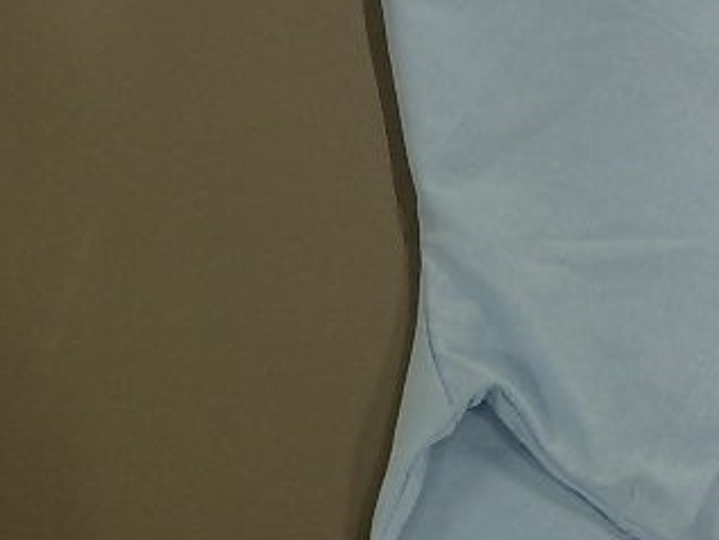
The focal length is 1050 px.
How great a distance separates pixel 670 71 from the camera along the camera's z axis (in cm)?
41.5

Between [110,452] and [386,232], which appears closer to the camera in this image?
[110,452]

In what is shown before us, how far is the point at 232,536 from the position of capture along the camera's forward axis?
32.0cm

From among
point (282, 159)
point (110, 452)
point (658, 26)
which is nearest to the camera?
point (110, 452)

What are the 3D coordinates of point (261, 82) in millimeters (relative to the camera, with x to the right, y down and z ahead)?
(-36, -68, 388)

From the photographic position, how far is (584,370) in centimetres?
35.4

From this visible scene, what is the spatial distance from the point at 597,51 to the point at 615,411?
0.479 ft

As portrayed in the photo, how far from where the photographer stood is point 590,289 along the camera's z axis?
370 mm

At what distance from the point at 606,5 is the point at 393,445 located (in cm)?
20.3

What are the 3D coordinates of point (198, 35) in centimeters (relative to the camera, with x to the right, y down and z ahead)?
(-5.9, -8.6, 39.1)

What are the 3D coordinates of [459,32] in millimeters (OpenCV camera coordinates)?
(38, -90, 408)

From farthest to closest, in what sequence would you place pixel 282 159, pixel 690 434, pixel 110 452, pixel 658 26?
pixel 658 26 → pixel 282 159 → pixel 690 434 → pixel 110 452

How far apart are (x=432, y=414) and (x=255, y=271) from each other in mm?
78

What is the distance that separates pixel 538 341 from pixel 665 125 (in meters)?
0.107

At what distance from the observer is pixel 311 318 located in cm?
35.4

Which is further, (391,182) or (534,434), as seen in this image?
(391,182)

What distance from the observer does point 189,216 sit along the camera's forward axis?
0.362 metres

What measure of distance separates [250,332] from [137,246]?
49 millimetres

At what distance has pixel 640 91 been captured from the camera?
0.409m

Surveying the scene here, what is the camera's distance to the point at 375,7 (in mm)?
409

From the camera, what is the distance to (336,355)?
350mm

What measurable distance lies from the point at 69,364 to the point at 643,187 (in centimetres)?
21.3

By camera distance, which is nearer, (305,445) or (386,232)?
(305,445)
